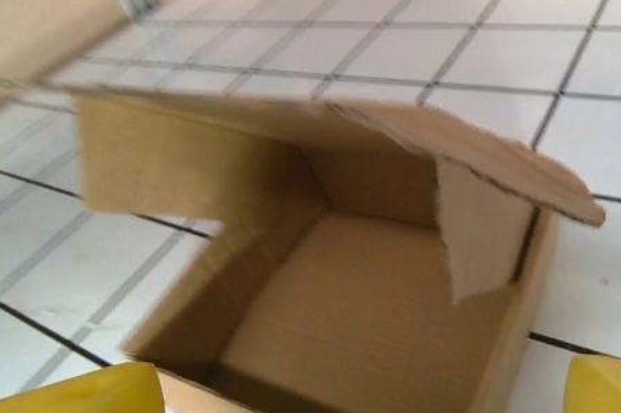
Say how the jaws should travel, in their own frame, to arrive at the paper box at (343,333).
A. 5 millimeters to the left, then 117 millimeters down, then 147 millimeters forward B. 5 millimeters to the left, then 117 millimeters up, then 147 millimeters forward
A. 5 millimeters to the left, then 117 millimeters down, then 147 millimeters forward
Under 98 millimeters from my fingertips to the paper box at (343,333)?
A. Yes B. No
B. No
